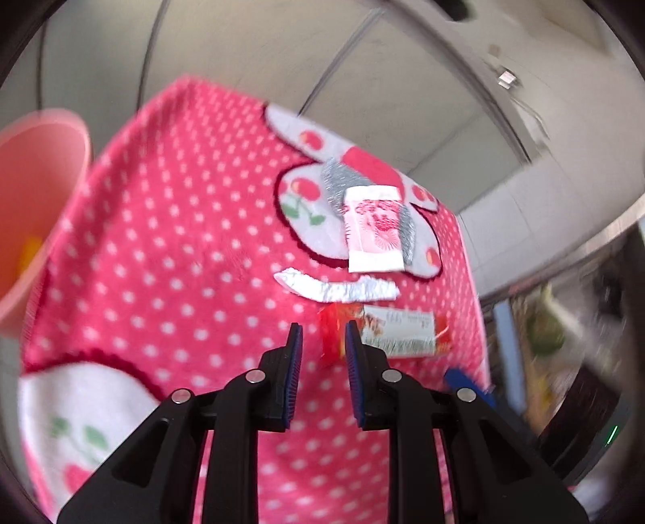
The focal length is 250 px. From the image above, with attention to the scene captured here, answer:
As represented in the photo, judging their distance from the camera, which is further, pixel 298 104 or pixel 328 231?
pixel 298 104

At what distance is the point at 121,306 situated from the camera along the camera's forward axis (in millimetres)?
105

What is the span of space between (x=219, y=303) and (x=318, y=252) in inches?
3.66

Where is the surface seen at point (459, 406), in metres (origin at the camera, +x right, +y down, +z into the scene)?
(0.043, 0.044, 0.060)

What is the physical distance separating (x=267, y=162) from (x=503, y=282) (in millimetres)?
885

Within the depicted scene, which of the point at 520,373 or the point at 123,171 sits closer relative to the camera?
the point at 123,171

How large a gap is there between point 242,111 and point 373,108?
1.310 feet

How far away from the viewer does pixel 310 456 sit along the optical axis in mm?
123

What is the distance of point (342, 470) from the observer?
0.413 feet

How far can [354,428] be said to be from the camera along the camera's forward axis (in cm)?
14.8

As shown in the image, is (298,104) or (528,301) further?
(298,104)

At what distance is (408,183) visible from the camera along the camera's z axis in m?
0.333

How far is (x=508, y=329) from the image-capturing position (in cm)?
37.5

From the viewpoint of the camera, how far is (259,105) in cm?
23.3

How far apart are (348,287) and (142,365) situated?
141mm

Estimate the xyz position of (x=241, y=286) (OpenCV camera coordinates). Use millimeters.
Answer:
(-54, 13, 156)

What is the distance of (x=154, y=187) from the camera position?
144mm
